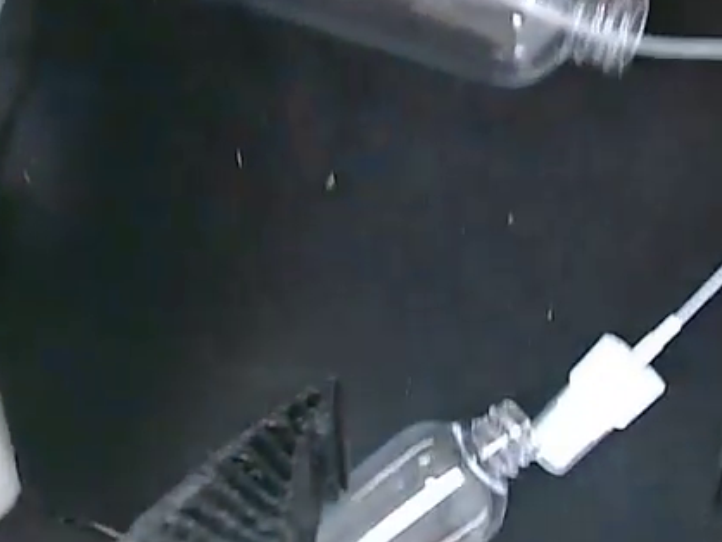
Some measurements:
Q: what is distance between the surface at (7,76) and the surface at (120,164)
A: 4.2 cm
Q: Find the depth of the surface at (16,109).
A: 25.0 cm
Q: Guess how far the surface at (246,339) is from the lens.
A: 25.4 cm
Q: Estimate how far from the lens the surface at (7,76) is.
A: 24.9 cm
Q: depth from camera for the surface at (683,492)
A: 24.2 cm
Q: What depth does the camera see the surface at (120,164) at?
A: 24.8 cm
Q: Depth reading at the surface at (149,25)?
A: 23.8 cm
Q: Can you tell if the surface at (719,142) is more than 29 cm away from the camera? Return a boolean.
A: false
